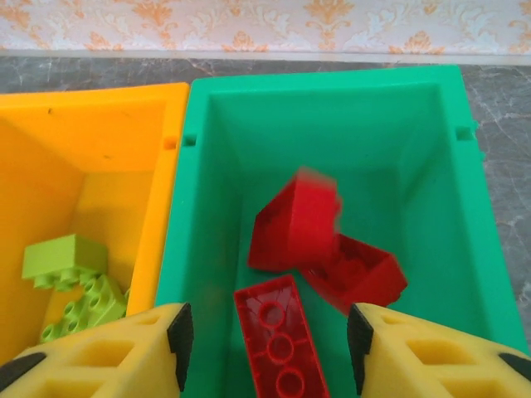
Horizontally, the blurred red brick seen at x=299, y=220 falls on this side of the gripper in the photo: right
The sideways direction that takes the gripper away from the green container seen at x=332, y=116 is left.
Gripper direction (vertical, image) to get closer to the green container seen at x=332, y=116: up.
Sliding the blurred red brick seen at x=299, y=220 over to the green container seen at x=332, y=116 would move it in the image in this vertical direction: up.
